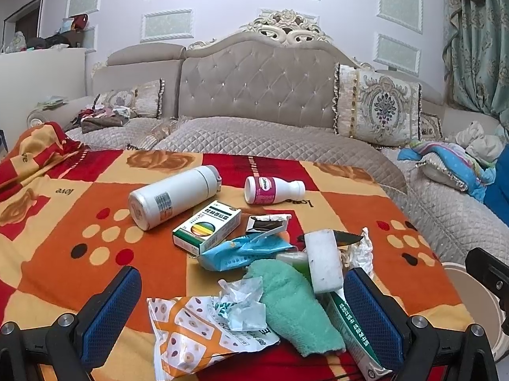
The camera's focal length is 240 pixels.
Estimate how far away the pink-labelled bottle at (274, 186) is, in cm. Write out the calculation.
Actual size ≈ 4.9 cm
Edge pixels: (274, 204), (275, 177)
Size in the image = √((275 − 274)² + (204 − 177)²) = 27 px
Distance from the camera = focal length × actual size / size in the image = 240 × 4.9 / 27 = 43.6 cm
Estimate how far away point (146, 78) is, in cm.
157.7
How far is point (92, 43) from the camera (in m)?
1.565
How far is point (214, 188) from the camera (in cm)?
43.1
